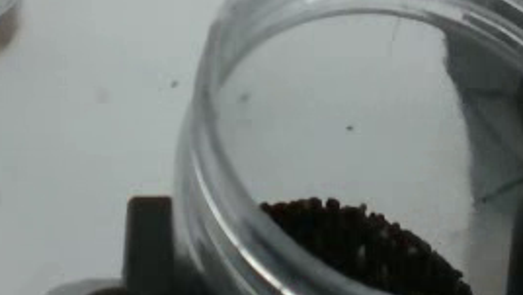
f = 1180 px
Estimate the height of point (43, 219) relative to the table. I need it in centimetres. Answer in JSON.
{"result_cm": 0.0}
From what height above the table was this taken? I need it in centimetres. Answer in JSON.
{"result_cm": 43.4}
